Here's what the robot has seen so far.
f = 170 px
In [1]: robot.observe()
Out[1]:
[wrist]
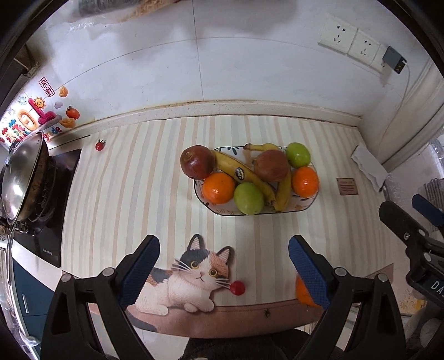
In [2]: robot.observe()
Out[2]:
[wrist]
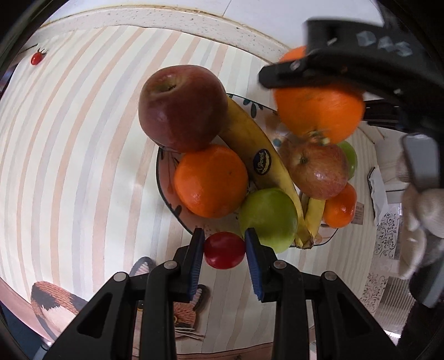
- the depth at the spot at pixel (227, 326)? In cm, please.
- 17.2 centimetres or so.
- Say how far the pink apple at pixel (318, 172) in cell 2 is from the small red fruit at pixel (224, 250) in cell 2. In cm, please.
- Straight line: 10.4 centimetres.
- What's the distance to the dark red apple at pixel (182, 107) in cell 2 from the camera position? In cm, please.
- That's 8.8 centimetres.
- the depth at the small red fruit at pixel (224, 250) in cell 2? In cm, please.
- The small red fruit at pixel (224, 250) in cell 2 sits about 10.9 centimetres away.
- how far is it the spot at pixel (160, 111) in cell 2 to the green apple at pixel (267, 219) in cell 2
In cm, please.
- Best guess: 10.8 centimetres.
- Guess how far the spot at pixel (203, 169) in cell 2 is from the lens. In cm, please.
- About 12.2 centimetres.
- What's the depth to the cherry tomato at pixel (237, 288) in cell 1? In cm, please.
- Depth: 27.6 centimetres.
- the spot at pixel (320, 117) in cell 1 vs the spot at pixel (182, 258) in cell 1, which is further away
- The spot at pixel (320, 117) in cell 1 sits farther back.
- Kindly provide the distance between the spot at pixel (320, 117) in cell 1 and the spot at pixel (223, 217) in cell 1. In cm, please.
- That's roughly 43.5 centimetres.
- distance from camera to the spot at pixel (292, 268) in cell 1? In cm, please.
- Roughly 30.4 centimetres from the viewpoint.
